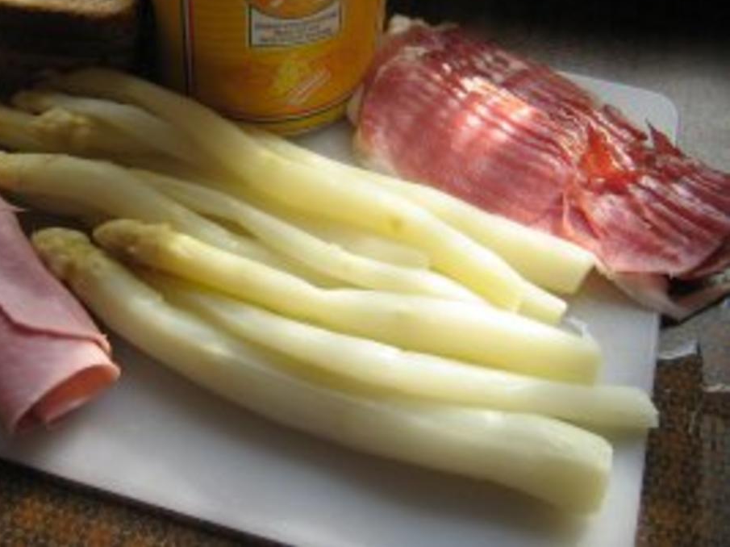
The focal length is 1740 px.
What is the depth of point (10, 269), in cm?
58.0
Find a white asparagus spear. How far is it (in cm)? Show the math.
Pixel: (327, 407)
Endpoints: (33, 241), (602, 497)
Size in the image = √((602 - 33)² + (497 - 241)²) = 624 px
True size ≈ 19.9 cm
Depth = focal length · true size / size in the image = 1740 · 19.9 / 624 = 55.5 cm
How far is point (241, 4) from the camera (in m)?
0.600
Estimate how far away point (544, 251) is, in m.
0.588
